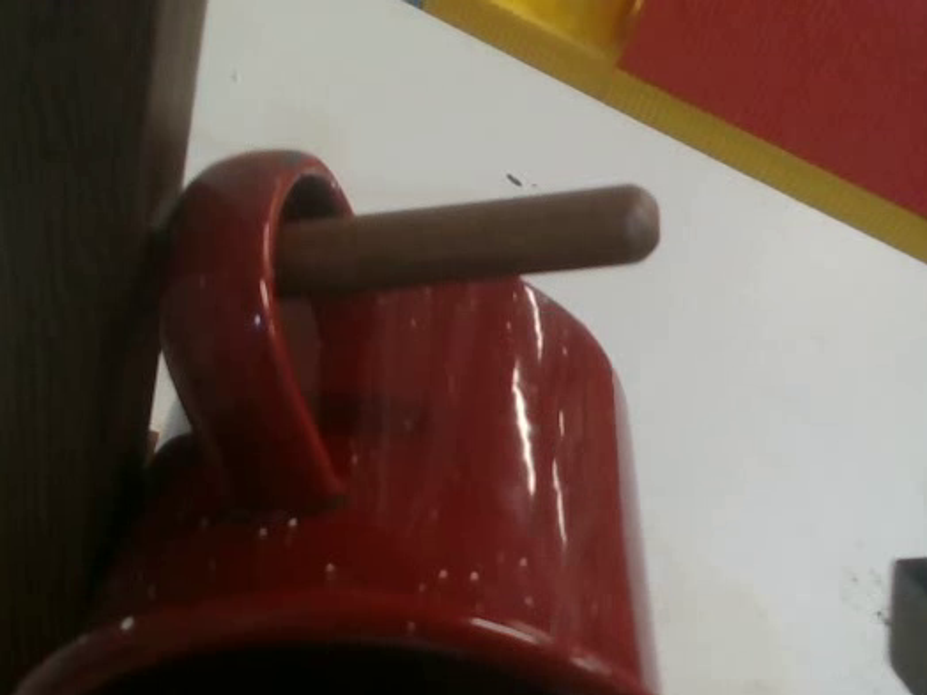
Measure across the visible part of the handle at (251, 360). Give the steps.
True size ≈ 5.0 cm
Opposite edges: (248, 510), (257, 152)
Size in the image = sqrt((257 - 248)^2 + (510 - 152)^2) = 358 px
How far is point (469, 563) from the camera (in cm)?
13.8
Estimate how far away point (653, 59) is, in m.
0.741
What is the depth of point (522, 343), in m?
0.173
